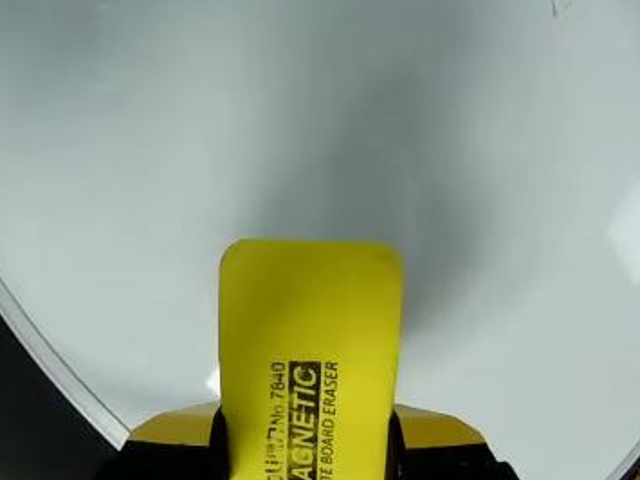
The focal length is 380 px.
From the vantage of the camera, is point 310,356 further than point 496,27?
No

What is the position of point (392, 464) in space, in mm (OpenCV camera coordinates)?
(18, 55, 81)

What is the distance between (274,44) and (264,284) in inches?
4.72

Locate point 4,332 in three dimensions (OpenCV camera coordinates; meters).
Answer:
(-0.182, 0.053, 0.159)

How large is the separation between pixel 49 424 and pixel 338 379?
0.19m

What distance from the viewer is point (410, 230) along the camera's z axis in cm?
16.0

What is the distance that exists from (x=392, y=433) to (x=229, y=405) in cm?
4.3

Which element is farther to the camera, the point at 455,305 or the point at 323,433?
the point at 455,305

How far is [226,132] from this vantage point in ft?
0.52

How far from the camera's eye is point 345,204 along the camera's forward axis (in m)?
0.16

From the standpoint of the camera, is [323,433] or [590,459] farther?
[590,459]

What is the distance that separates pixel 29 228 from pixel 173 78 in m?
0.11

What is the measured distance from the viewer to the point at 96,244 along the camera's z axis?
15.9cm

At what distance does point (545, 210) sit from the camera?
16.1cm

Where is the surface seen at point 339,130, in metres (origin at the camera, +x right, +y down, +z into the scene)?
(0.009, -0.047, 0.158)

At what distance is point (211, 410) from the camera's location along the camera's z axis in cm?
8.9

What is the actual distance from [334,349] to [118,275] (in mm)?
120

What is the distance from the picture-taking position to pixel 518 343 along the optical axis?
0.16 meters

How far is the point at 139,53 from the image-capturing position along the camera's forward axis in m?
0.16

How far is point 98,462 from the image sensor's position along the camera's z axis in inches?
6.39

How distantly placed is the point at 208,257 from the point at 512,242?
0.14m
